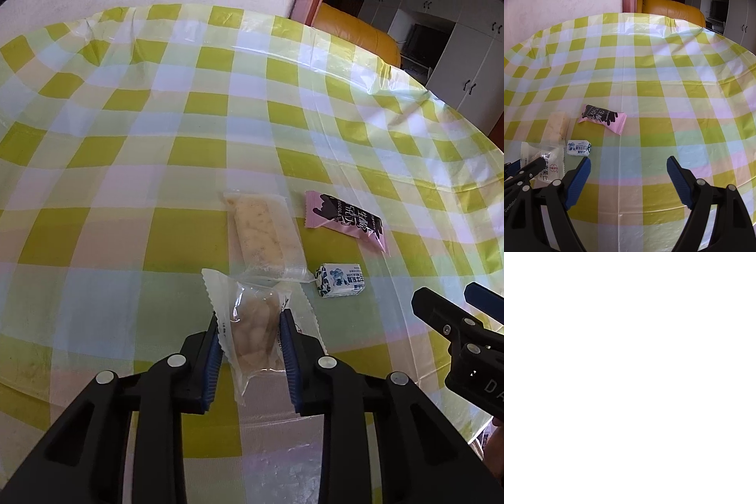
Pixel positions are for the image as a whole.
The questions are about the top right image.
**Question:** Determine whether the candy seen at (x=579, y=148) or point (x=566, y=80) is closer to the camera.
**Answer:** The nearer one is the candy seen at (x=579, y=148).

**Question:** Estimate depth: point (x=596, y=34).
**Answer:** 32.2 centimeters, roughly.

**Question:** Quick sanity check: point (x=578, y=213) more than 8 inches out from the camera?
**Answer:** no

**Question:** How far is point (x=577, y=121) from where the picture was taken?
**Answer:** That's 19.8 centimeters.

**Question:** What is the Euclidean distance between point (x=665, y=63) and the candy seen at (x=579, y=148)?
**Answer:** Around 30.6 centimeters.

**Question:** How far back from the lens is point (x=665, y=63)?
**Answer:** Point (x=665, y=63) sits about 29.7 centimeters away.

